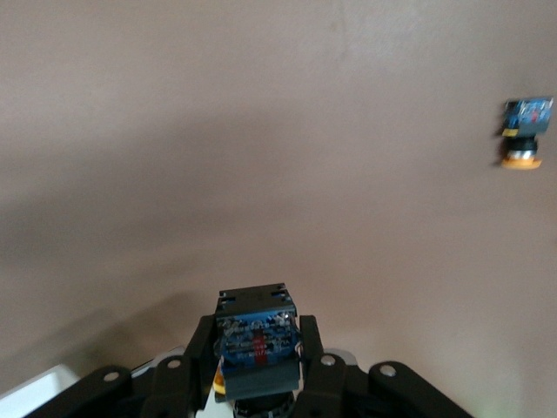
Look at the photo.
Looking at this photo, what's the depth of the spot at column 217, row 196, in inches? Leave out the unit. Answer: 17.2
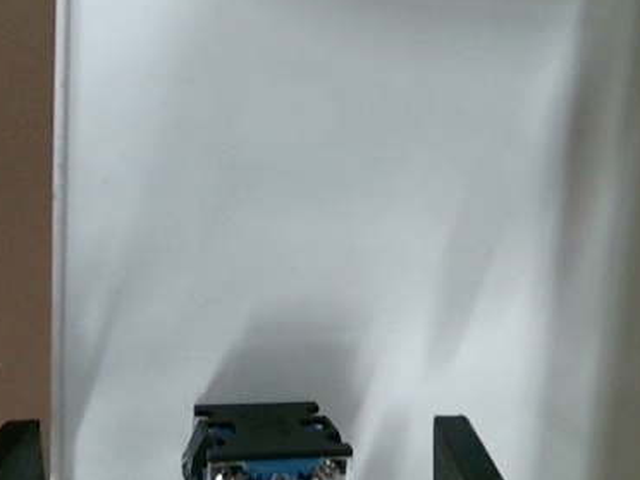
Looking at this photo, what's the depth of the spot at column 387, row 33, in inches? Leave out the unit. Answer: 6.4
